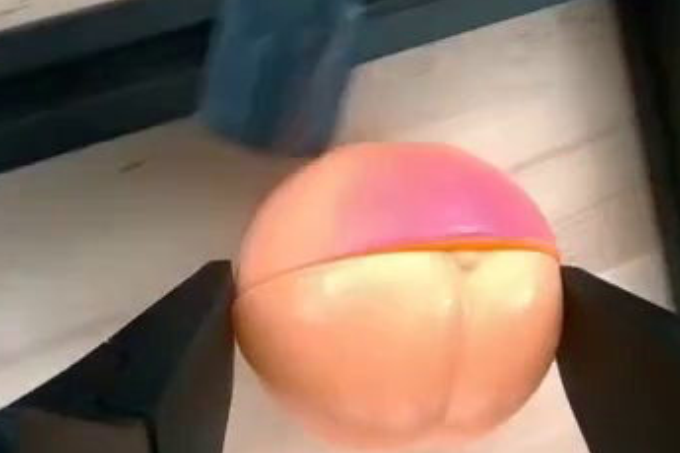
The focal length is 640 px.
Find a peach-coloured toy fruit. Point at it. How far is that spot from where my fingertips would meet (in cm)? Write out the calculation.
Where the fingertips would meet: at (391, 296), depth ≈ 10.9 cm
Peach-coloured toy fruit: at (399, 306), depth ≈ 8.5 cm
Forward = object depth - fingertip depth = 8.5 - 10.9 = -2.4 cm
Right of the fingertips ≈ -0.1 cm
Down from the fingertips ≈ -0.3 cm
Total distance = √(forward² + right² + down²) = √((-2.4)² + (-0.1)² + (-0.3)²) = 2.4 cm
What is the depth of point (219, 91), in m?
0.096
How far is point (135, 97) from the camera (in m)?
0.102
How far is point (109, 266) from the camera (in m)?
0.124
